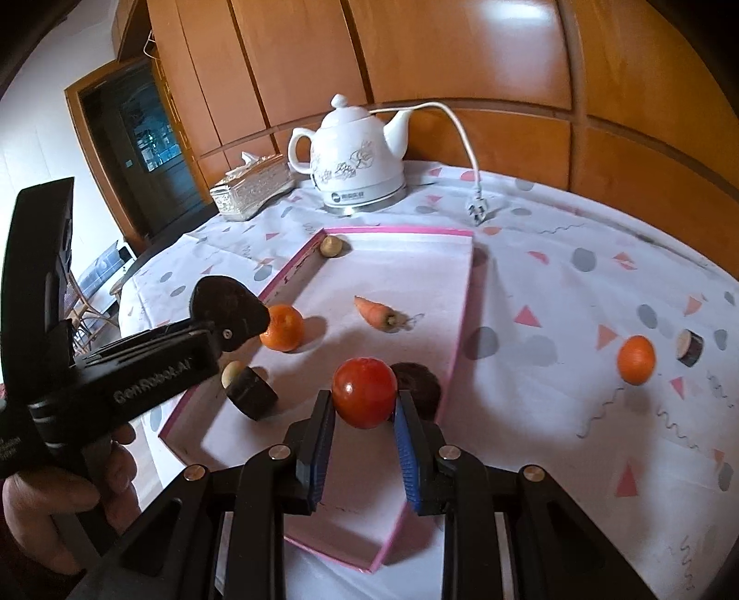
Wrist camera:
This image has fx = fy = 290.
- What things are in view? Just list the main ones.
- Kettle, tray, tissue box, carrot, round produce, dark pieces, grippers, tablecloth
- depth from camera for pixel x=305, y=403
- Around 20.5 centimetres.
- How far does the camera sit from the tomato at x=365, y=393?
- The depth is 11.3 centimetres.
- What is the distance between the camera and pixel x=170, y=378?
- Estimated at 8.3 centimetres.
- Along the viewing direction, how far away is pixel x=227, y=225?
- Pixel x=227, y=225 sits about 57.4 centimetres away.
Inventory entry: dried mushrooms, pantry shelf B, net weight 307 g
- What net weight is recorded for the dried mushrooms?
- The recorded net weight is 307 g.
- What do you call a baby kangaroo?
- A joey
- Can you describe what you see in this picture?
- A black gripper reaches over a pink-edged tray of small food items on a patterned tablecloth, with a white kettle behind it and a second hand-held gripper on the left.
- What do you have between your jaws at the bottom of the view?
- A shiny round red tomato is between my jaws.
